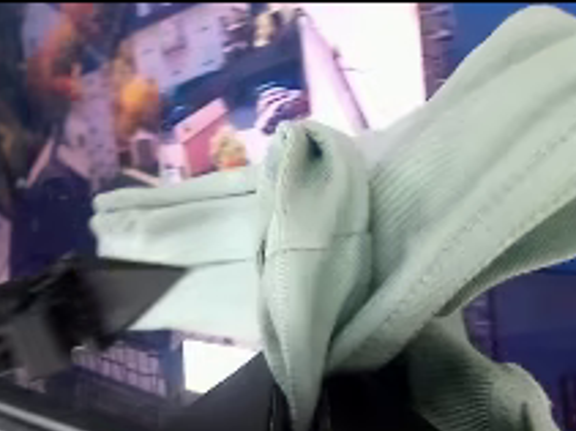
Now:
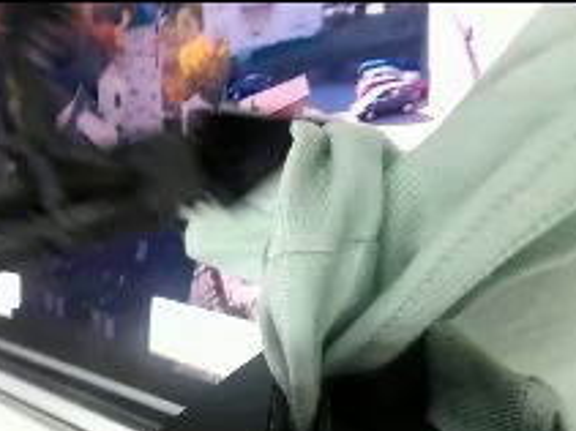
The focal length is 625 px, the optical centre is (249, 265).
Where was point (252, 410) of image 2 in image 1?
on the gripper
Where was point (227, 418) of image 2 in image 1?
on the gripper
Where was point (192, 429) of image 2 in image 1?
on the gripper
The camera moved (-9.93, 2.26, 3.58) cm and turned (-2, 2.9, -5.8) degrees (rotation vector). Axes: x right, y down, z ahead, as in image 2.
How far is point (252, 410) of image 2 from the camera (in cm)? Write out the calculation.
In image 1: it moves with the camera, so can't triangulate
Estimated depth: about 11.8 cm
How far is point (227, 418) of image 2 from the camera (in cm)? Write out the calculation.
In image 1: it moves with the camera, so can't triangulate
Estimated depth: about 11.4 cm
